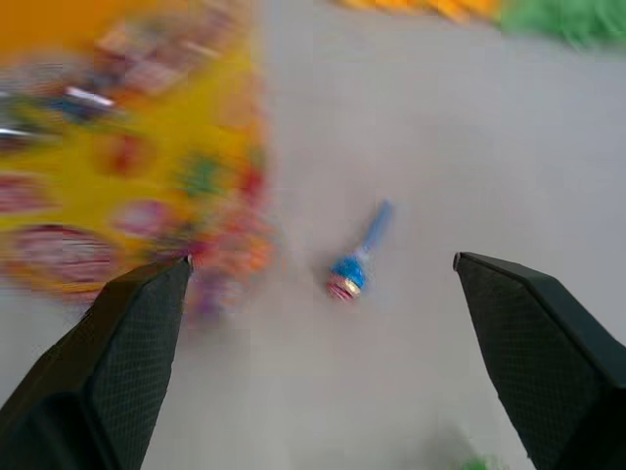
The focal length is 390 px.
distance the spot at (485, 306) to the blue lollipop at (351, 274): 6 in
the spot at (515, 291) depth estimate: 3 in
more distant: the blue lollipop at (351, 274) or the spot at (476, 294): the blue lollipop at (351, 274)
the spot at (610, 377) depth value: 2 in
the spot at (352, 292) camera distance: 9 in
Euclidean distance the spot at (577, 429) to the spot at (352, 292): 7 in
